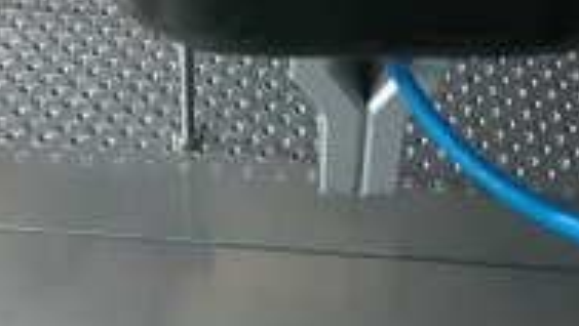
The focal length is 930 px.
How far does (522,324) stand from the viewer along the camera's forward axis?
1.727ft

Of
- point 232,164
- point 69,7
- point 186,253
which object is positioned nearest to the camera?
point 186,253

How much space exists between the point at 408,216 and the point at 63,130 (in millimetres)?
223

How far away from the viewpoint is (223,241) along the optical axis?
547mm

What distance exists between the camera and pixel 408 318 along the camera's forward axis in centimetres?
52.4

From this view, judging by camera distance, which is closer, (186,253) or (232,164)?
(186,253)

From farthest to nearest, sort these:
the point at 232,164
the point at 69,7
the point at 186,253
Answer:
the point at 69,7 → the point at 232,164 → the point at 186,253

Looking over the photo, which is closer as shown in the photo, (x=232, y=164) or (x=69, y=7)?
(x=232, y=164)

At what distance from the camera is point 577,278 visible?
54.9cm

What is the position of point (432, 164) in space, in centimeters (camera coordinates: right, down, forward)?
(9.1, 0.1, 59.5)

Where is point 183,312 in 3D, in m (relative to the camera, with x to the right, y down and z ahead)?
(-0.058, 0.081, 0.516)

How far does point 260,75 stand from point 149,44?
0.08 meters

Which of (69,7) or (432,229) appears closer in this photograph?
(432,229)

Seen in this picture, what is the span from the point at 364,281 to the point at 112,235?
148 millimetres

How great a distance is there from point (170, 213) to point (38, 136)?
0.339 ft

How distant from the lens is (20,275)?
0.52m

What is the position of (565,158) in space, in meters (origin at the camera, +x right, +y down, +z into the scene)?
(0.178, -0.003, 0.607)

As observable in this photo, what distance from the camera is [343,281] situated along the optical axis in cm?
53.5

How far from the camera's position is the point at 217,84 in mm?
625

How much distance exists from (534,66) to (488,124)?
0.233ft

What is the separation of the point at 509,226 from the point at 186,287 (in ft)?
0.65

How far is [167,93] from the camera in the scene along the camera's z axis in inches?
24.34

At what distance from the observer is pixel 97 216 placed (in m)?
0.55
